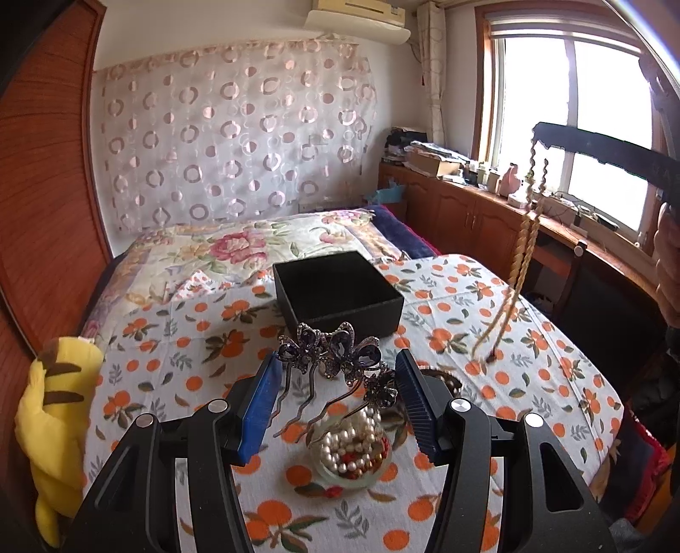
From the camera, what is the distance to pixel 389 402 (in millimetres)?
118

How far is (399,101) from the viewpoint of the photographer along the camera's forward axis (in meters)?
1.883

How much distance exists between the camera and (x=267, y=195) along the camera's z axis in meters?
1.991

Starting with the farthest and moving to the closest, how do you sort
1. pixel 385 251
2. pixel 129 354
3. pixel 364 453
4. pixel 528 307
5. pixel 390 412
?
pixel 385 251
pixel 528 307
pixel 129 354
pixel 390 412
pixel 364 453

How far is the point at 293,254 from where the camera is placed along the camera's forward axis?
3.535 ft

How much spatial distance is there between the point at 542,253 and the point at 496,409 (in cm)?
120.5

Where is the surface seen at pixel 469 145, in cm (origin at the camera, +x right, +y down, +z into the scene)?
(103.9, -115.3, 167.5)

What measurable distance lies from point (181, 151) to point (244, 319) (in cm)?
191.1

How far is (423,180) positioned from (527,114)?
101.6 centimetres

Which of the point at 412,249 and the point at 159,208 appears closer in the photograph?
the point at 412,249

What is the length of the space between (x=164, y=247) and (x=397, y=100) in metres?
2.202

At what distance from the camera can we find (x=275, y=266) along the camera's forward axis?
0.339 metres

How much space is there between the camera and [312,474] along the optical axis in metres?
0.179

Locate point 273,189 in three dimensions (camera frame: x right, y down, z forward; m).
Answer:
(-0.536, -0.820, 1.984)

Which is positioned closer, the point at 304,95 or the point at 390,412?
the point at 390,412

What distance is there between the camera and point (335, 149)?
1.962 meters

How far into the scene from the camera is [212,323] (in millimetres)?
325

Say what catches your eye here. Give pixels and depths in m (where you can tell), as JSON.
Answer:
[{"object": "necklace", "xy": [525, 247]}, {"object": "floral bedspread", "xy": [238, 247], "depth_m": 1.112}, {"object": "purple rhinestone bow hair comb", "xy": [336, 353], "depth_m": 0.116}, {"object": "yellow plush toy", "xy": [51, 426]}, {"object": "open black box", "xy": [336, 294], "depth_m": 0.389}]
